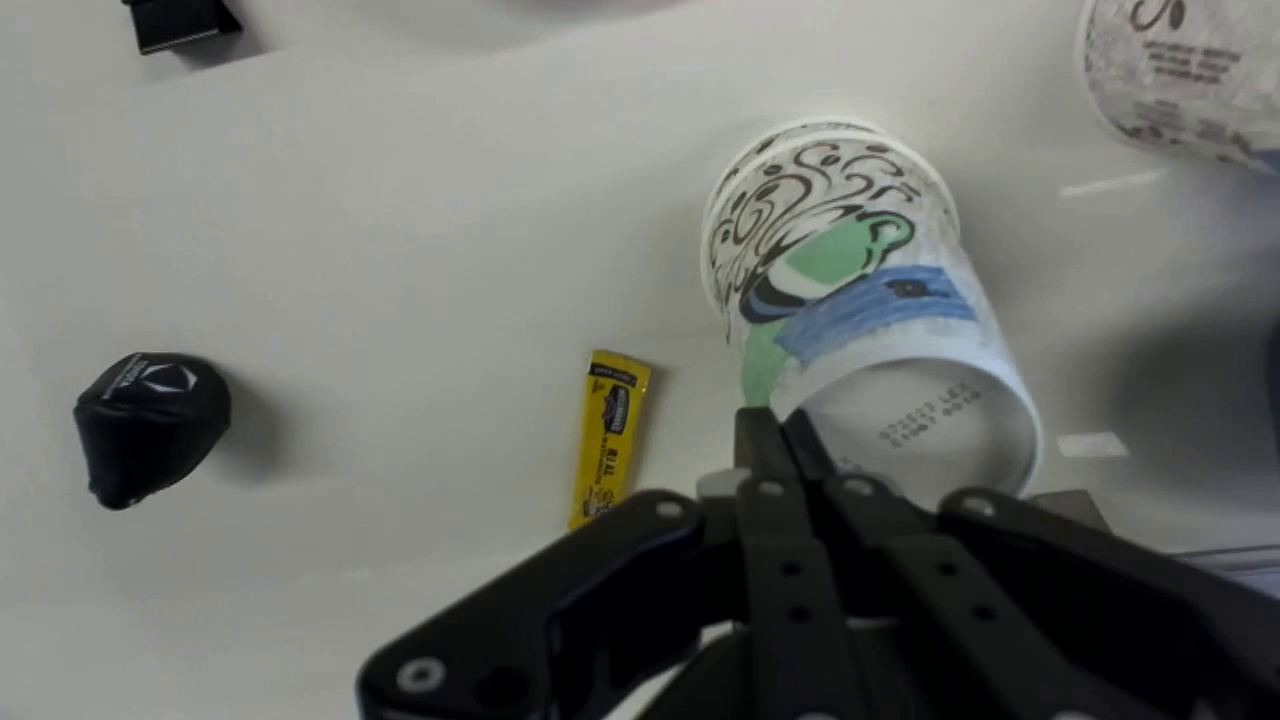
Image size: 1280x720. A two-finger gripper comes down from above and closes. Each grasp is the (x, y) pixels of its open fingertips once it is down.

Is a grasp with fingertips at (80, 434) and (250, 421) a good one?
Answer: Yes

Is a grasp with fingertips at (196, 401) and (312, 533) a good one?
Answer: No

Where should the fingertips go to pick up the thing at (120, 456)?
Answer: [[144, 345], [181, 494]]

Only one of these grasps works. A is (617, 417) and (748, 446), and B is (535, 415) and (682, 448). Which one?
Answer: B

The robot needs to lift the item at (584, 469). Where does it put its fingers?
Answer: [[560, 424], [658, 440]]

